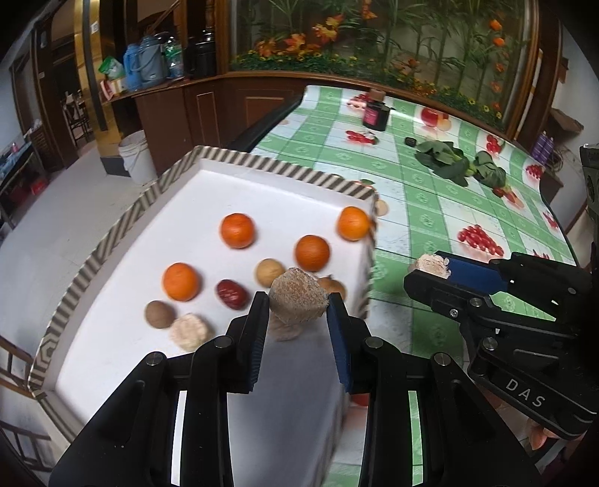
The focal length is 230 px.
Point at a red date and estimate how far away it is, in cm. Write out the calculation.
Pixel: (231, 294)
Endpoints: (225, 305), (239, 284)
Size in pixels = √((239 − 225)² + (305 − 284)²) = 25 px
Real size ≈ 1.9 cm
Depth = focal length × real size / size in pixels = 230 × 1.9 / 25 = 17.5 cm
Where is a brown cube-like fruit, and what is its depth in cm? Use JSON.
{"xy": [297, 296], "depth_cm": 11.4}
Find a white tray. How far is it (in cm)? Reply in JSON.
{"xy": [284, 174], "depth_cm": 24.9}
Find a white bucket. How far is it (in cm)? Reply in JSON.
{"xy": [136, 157], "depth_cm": 131.9}
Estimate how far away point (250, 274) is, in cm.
19.1
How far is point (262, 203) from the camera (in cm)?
24.6
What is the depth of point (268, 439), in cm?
11.1
